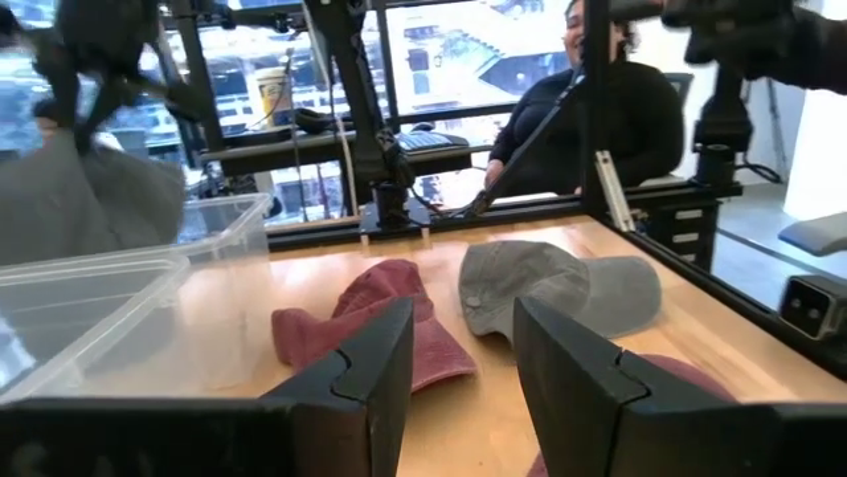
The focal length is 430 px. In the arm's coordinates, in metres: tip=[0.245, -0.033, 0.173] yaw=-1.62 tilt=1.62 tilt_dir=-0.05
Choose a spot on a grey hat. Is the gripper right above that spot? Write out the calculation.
Grey hat: at (604, 290)
Where the gripper would land: below the picture
Gap right in the picture ~ 0.155 m
Gap up in the picture ~ 0.300 m
Picture right, in the arm's axes = (cos(yaw), sin(yaw)) = (cos(-1.62), sin(-1.62)) = (-0.049, -0.999)
Picture up, in the arm's axes = (-sin(yaw), cos(yaw)) = (0.999, -0.049)
Move = gap right * picture right + gap up * picture up = 0.155 * (-0.049, -0.999) + 0.300 * (0.999, -0.049) = (0.292, -0.170) m
Goal = tip + move = (0.245, -0.033) + (0.292, -0.170) = (0.537, -0.203) m
Distance to move = sqrt(0.292**2 + (-0.170)**2) = 0.338 m
Lined up (within 0.02 m)? 0.338 >= 0.02, so no
